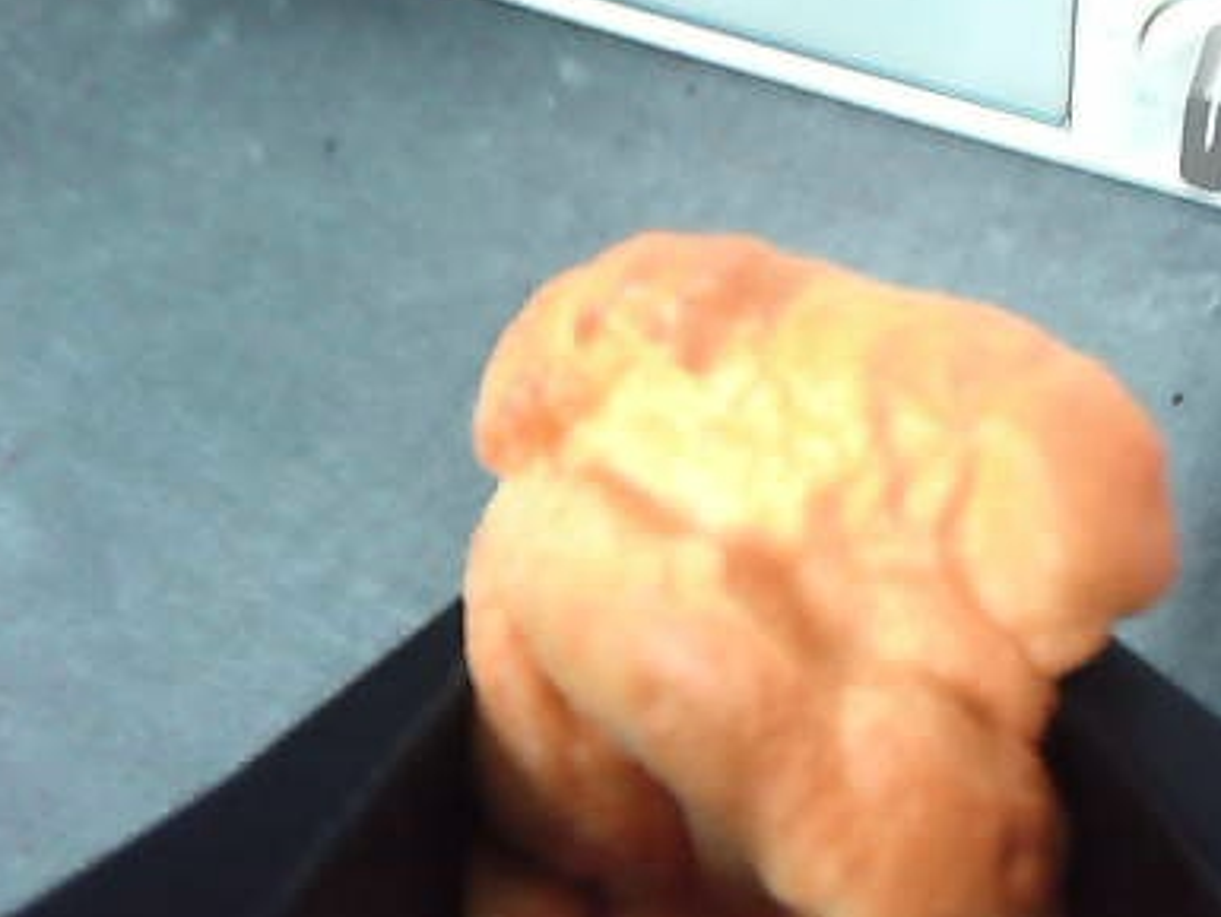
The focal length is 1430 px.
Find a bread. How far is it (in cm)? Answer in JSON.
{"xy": [813, 525], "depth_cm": 9.0}
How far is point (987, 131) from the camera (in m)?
0.318
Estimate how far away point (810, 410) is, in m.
0.094
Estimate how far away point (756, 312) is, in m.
0.101
